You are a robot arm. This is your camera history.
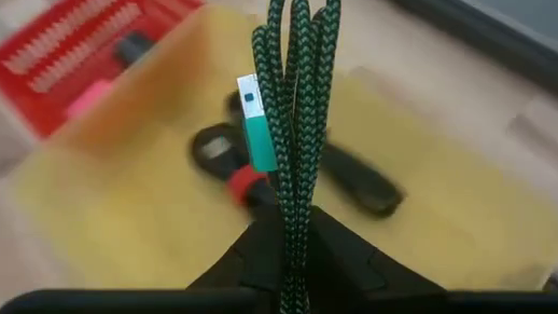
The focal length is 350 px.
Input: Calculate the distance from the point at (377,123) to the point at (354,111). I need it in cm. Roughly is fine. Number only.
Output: 2
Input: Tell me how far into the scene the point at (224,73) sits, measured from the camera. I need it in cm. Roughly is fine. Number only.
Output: 30
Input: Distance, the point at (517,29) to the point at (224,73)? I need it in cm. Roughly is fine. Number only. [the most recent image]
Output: 24
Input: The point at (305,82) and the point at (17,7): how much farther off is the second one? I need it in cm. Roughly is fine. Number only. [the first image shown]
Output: 27
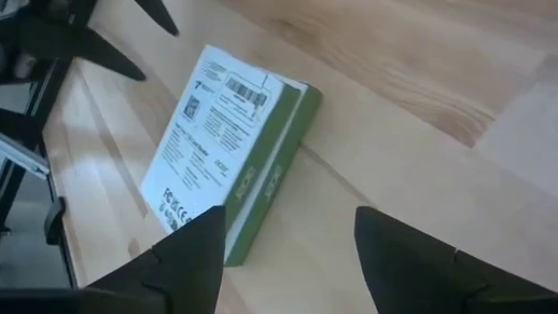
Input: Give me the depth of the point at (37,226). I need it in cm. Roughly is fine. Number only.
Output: 49
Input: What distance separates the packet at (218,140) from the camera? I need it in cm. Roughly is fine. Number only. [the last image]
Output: 20
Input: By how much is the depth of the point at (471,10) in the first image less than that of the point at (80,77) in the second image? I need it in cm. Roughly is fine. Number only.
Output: 19
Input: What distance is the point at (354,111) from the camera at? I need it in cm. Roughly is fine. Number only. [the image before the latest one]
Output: 28
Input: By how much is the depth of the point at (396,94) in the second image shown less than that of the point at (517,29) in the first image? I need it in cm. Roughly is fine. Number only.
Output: 11
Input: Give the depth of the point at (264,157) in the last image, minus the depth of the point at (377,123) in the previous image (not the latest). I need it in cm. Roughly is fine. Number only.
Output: -9
